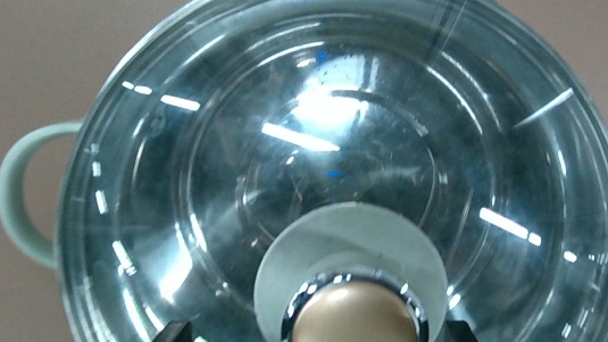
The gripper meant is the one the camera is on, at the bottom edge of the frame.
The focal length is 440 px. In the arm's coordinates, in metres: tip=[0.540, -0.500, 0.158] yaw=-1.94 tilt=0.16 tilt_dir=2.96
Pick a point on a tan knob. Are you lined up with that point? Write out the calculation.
Tan knob: pixel (355, 341)
Going straight down, the gripper lands at: (319, 331)
Offset right in the image ≈ 0.012 m
Offset up in the image ≈ 0.018 m (measured parallel to the ground, though from here the point appears below the landing spot)
Image right, in the arm's axes = (cos(yaw), sin(yaw)) = (cos(-1.94), sin(-1.94)) = (-0.361, -0.933)
Image up, in the arm's axes = (-sin(yaw), cos(yaw)) = (0.933, -0.361)
Move = offset right × image right + offset up × image up = 0.012 × (-0.361, -0.933) + 0.018 × (0.933, -0.361) = (0.012, -0.018) m
Target = tip + move = (0.540, -0.500) + (0.012, -0.018) = (0.552, -0.518) m
Length of the move = √(0.012² + (-0.018)²) = 0.022 m
Lined up (within 0.02 m)? 0.022 ≥ 0.02, so no
